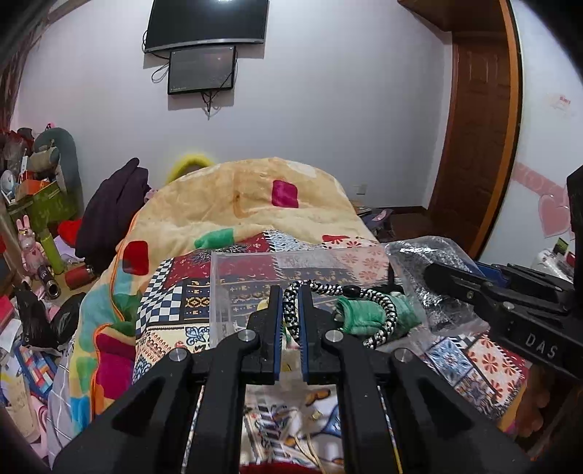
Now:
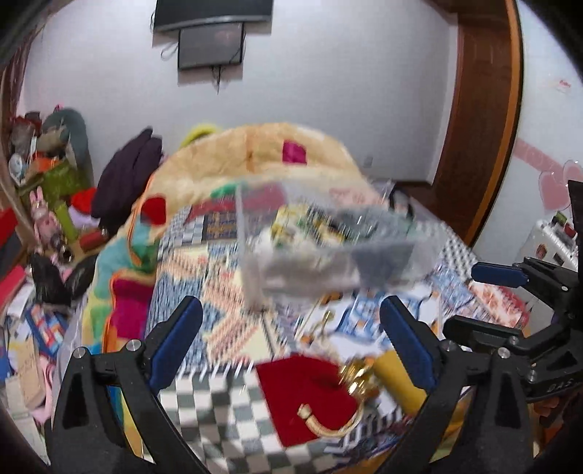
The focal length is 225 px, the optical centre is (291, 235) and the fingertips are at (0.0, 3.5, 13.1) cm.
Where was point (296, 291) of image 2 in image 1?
[279, 391]
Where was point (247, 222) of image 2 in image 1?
[226, 301]
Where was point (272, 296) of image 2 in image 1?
[255, 394]
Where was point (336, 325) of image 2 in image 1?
[321, 427]
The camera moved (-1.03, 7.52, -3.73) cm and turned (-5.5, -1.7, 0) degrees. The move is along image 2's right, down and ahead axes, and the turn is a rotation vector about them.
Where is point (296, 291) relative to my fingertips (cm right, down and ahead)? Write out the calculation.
In image 1: (279, 391)
Lens distortion: too large to triangulate
Estimated depth ~ 22.0 cm
Right of the camera ~ 0.4 cm
Down from the camera ~ 5.6 cm
From the fingertips = (right, down, depth) - fingertips = (0.4, 5.6, 22.0) - (0.0, 3.5, 13.1) = (0.4, 2.1, 8.9) cm
Between the fingers? no
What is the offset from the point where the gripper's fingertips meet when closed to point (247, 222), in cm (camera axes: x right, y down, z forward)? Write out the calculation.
In image 1: (226, 301)
Lens distortion: small
Without the rotation = (226, 301) rotated by (5.5, 1.7, 0) degrees = (235, 278)
Disparity in y = 278 - 222 = 56 px
Pixels from centre = 278 - 235 = 43 px
Depth = (focal length * move down - pixels from centre * move ahead) / disparity = (225 * 7.52 - 43 * (-3.73)) / 56 = (1692 - (-160.39)) / 56 = 1852.39 / 56 = 33.1 cm
Right of the camera = (x - centre x) * depth / focal length = (247 - 291) * 33.1 / 225 = -6.5 cm
Down from the camera = (y - centre y) * depth / focal length = (222 - 235) * 33.1 / 225 = -1.9 cm
From the fingertips = (right, down, depth) - fingertips = (-6.5, -1.9, 33.1) - (0.0, 3.5, 13.1) = (-6.5, -5.4, 20.0) cm
Between the fingers? no
